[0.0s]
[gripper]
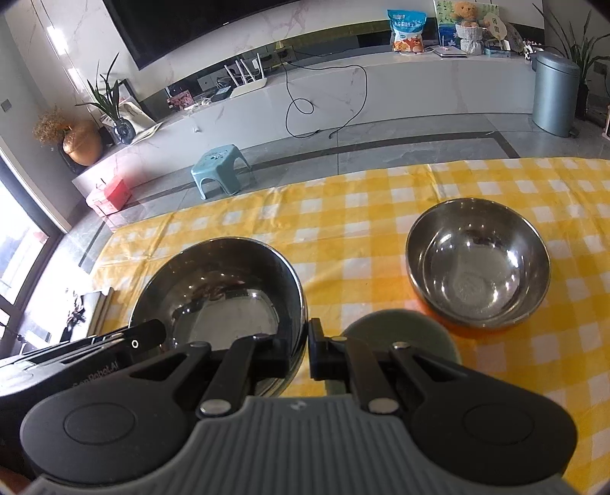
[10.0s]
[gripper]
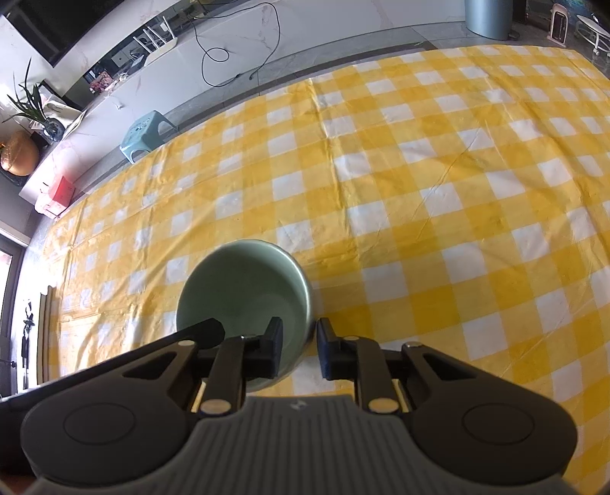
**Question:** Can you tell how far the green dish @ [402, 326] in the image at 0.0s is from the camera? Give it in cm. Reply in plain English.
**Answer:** Its depth is about 20.1 centimetres.

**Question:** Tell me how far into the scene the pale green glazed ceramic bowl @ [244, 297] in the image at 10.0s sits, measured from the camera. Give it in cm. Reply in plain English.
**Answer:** Maybe 18.4 centimetres.

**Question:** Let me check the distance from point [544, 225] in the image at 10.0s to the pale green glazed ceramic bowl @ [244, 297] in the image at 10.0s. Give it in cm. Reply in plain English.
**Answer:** Close to 23.9 centimetres.

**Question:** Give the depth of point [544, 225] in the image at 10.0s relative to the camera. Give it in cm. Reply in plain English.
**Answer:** 16.6 centimetres from the camera.

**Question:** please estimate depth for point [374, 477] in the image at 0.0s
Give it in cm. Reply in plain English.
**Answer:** Roughly 3.6 centimetres from the viewpoint.

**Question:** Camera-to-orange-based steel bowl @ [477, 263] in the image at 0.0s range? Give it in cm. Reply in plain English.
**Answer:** The depth is 21.8 centimetres.

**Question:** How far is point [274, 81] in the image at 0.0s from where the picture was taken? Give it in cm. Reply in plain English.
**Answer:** Close to 118.9 centimetres.

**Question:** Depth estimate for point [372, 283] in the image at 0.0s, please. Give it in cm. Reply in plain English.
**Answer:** The camera is 28.5 centimetres from point [372, 283] in the image at 0.0s.

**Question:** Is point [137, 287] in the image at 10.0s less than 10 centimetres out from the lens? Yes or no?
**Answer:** No

